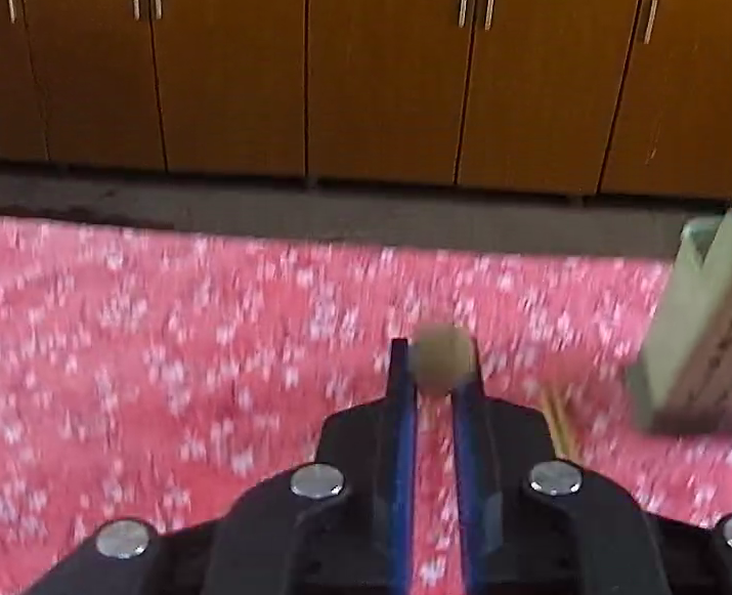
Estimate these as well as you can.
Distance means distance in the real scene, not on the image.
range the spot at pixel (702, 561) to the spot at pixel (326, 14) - 1.4 m
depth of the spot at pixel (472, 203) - 1.6 m
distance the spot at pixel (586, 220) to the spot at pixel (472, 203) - 0.3 m
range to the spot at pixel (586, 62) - 1.3 m
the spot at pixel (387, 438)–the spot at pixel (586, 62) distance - 1.5 m
